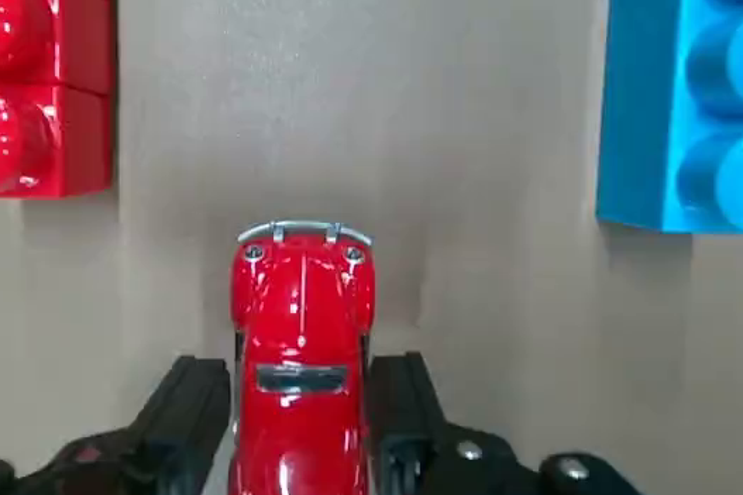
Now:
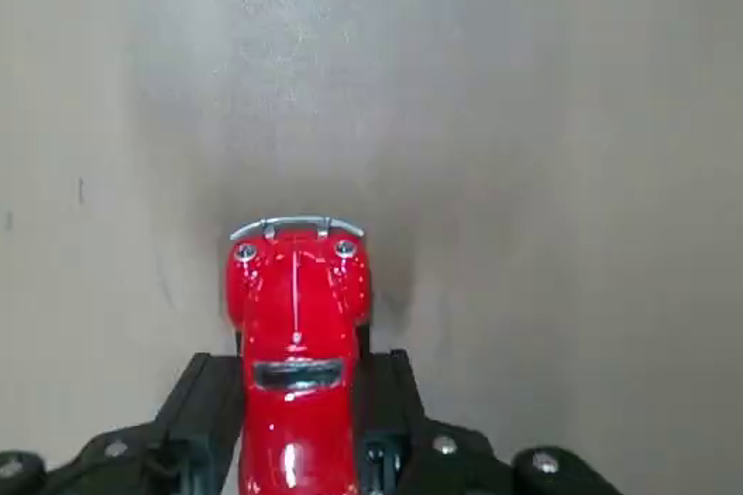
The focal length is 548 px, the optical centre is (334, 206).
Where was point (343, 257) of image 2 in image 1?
moved
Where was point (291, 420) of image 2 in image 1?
moved
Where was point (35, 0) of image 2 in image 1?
[32, 416]
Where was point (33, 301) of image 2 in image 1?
out of view
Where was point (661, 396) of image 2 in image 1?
out of view
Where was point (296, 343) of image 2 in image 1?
moved
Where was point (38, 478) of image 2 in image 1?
on the gripper
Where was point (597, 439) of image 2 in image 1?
out of view
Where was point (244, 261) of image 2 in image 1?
moved
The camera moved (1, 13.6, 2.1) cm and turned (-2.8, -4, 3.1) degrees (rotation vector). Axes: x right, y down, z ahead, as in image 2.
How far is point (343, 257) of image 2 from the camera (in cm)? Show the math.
Same point in image 1: it moved, so can't triangulate
Depth: about 14.6 cm
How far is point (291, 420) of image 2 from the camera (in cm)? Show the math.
Same point in image 1: it moved, so can't triangulate
Depth: about 13.1 cm
